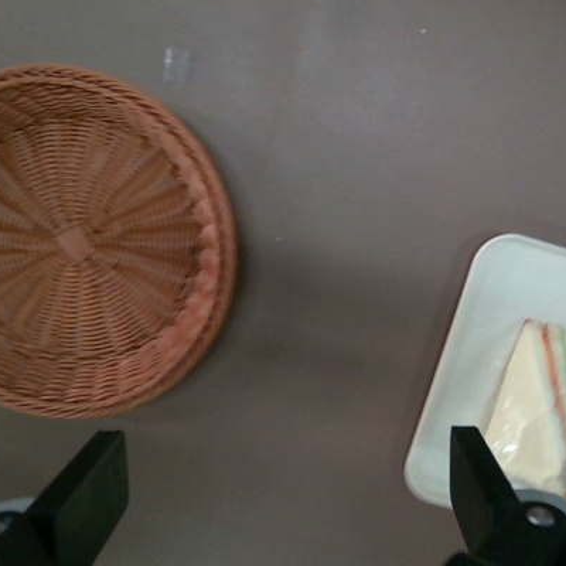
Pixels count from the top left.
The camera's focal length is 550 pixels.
Input: how far left-right is the basket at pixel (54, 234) relative to the hand
A: right by 23 centimeters B: left by 23 centimeters
Output: B
Input: gripper pushed 70 centimeters where it points... still short of the sandwich?
A: No B: Yes
Output: A
Input: Is the target, the sandwich, left or right of where the fingers are?
A: left B: right
Output: B
Input: Estimate the distance between the camera and the basket.
A: 17 centimeters B: 50 centimeters C: 85 centimeters D: 29 centimeters
Output: B
Input: The sandwich: does the gripper go up or down in its camera picture to point straight at it?
A: up B: down
Output: B
